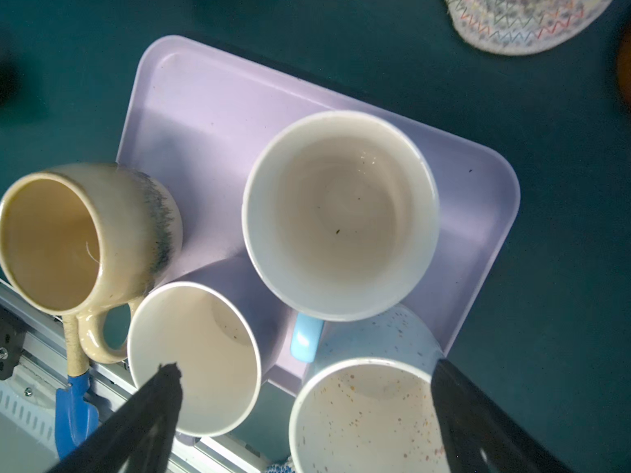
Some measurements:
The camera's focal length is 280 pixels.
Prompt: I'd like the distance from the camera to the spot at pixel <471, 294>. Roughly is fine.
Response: About 204 mm.

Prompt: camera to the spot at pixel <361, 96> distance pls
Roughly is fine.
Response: 204 mm, roughly.

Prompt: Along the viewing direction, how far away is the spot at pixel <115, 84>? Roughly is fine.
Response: I'd estimate 236 mm.

